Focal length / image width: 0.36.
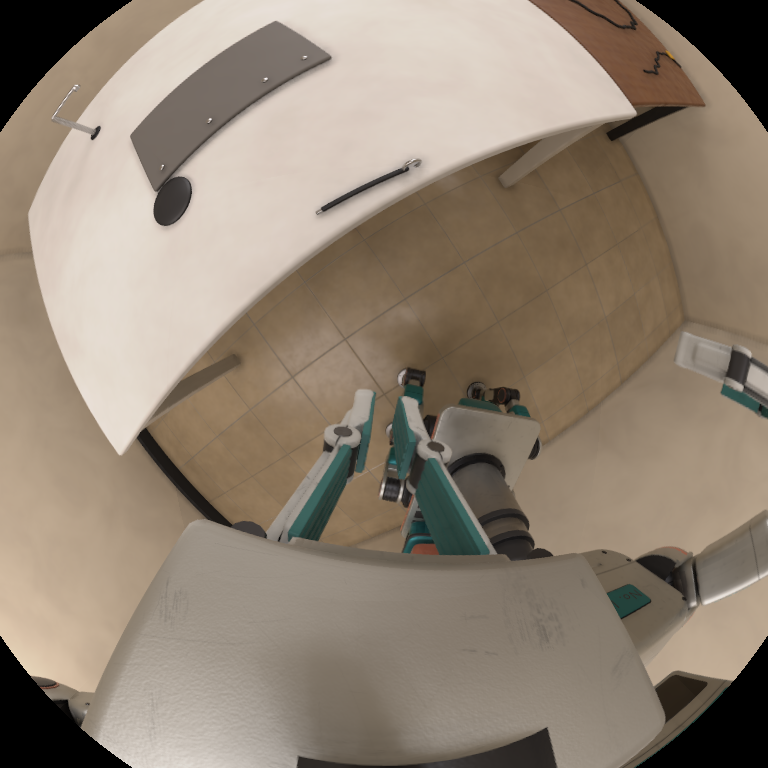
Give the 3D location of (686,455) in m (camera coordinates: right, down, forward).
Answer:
(1.279, 0.302, 0.630)

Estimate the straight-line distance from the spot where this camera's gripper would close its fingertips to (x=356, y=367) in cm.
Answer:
103.0

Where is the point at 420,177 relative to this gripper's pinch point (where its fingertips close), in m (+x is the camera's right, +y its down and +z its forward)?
(0.053, -0.323, 0.151)

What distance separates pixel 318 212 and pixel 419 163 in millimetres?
163

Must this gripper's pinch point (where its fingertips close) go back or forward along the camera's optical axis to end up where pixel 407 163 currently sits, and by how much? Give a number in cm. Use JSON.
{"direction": "forward", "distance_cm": 12.4}

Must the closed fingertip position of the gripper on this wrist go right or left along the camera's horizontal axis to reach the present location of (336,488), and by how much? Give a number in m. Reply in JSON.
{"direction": "left", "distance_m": 0.018}

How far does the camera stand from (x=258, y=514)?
1.487 meters

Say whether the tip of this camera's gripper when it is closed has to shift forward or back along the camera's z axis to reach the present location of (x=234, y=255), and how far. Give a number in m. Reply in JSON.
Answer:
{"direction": "forward", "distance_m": 0.183}

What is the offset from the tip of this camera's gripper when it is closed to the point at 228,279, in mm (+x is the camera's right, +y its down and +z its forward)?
(-244, -187, 195)

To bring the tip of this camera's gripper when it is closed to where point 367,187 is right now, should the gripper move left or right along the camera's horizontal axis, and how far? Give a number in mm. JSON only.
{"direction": "left", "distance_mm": 23}

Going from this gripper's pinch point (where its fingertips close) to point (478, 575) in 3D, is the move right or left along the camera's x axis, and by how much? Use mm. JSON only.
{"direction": "right", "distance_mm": 19}

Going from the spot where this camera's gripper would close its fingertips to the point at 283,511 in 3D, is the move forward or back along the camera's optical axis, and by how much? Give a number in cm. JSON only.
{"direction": "back", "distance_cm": 9.1}

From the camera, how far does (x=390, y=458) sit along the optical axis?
885 millimetres

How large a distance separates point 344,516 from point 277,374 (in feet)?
2.941

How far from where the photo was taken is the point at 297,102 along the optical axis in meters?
0.267

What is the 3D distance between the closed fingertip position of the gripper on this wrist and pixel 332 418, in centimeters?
113.0

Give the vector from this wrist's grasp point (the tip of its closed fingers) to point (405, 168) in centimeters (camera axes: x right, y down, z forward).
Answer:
(3.1, -33.1, 14.0)

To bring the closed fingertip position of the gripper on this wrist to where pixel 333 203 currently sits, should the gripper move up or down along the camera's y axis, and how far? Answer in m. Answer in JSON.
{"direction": "up", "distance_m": 0.277}

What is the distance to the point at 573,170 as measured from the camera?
0.858 meters
